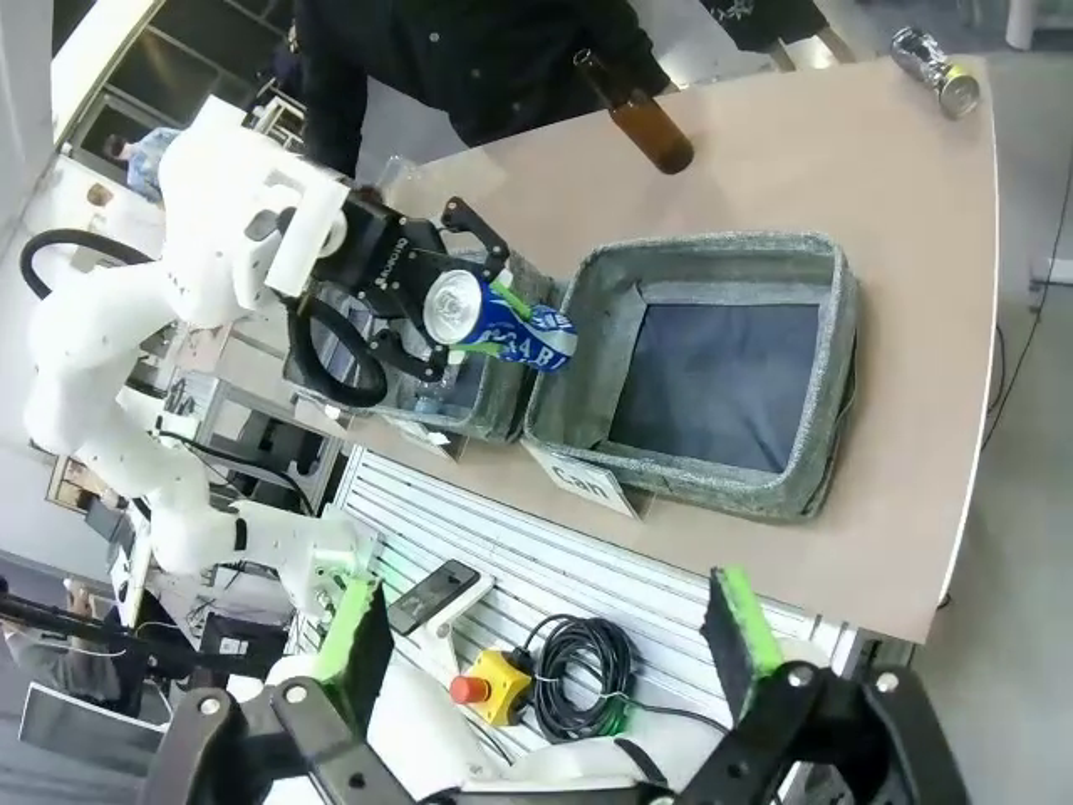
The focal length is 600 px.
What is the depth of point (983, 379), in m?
0.388
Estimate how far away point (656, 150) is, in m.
0.665
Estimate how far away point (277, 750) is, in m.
0.089
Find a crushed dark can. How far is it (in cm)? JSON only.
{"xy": [917, 54], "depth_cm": 45.4}
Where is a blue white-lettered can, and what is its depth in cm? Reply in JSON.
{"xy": [471, 314], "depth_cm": 40.9}
